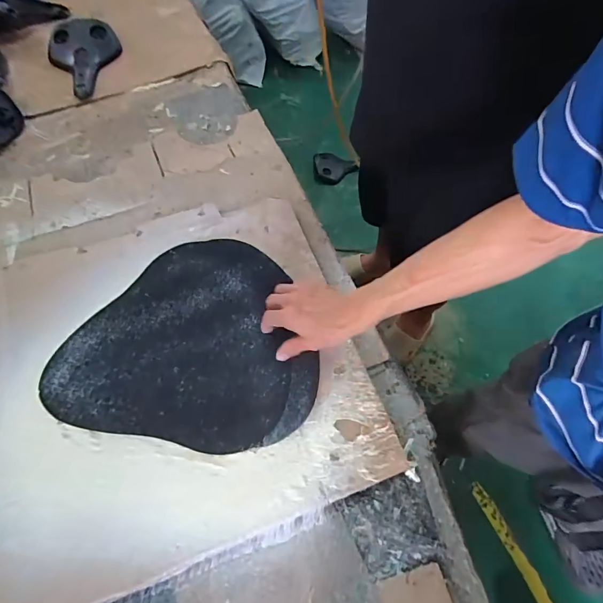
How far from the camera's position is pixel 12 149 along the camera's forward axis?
0.899m

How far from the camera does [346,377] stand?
59.0 centimetres

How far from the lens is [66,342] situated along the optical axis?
60.6cm

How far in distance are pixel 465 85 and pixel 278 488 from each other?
575 mm

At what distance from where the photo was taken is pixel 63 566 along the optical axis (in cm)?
47.8

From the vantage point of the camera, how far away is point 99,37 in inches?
42.01

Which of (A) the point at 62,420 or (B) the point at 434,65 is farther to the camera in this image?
(A) the point at 62,420

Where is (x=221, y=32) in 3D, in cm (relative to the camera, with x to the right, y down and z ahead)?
(-41.0, -138.0, 205.3)

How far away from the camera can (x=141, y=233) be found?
70.3 cm

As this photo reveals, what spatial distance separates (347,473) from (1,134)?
1.030 m

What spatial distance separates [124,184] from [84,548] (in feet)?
2.002

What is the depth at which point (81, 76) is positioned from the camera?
39.48 inches

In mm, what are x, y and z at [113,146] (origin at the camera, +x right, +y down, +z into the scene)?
(-418, -345, 889)

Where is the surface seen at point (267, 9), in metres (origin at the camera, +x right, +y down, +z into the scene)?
(-0.168, -1.427, 1.956)

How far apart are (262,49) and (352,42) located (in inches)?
21.02

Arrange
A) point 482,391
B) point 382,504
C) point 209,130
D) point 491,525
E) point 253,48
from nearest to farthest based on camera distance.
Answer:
point 382,504, point 482,391, point 209,130, point 491,525, point 253,48

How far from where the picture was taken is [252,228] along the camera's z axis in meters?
0.705

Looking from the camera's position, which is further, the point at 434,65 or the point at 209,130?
the point at 209,130

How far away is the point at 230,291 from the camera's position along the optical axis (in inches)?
25.59

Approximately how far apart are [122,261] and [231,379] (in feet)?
0.956

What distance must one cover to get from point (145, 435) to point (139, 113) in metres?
0.752

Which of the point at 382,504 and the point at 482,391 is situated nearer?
the point at 382,504

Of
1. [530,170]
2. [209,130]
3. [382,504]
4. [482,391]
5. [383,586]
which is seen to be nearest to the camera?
[530,170]
